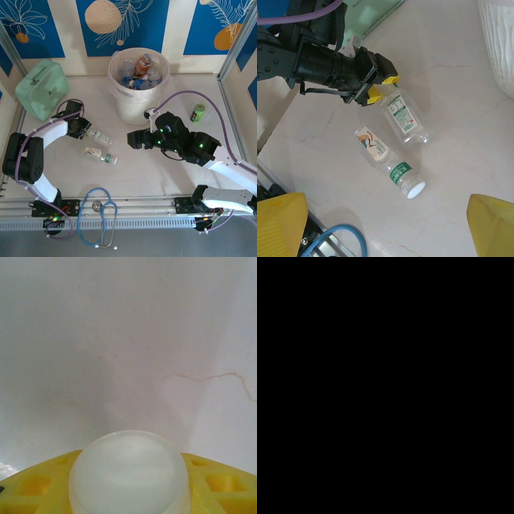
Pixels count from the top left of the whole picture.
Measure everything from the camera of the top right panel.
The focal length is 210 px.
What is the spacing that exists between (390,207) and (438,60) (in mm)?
317

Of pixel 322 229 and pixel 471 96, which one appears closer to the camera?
pixel 471 96

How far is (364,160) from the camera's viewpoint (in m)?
0.441

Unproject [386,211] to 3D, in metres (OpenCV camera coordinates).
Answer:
(0.002, 0.149, 0.378)

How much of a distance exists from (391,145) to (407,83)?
0.481 ft

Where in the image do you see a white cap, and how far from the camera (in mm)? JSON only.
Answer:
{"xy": [415, 188], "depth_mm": 337}

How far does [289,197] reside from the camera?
8.4cm

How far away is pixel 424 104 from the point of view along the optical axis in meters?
0.429

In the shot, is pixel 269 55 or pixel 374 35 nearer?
pixel 269 55

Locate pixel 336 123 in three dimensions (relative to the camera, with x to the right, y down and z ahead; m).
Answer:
(-0.122, -0.011, 0.523)

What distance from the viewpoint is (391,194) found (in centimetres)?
38.7

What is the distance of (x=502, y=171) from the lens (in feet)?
1.049

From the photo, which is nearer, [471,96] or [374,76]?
[374,76]

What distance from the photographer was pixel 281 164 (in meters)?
0.558

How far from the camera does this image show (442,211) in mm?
337

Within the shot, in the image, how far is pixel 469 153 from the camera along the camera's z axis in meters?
0.352

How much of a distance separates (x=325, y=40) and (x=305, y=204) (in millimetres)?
254

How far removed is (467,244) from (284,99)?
65.1cm
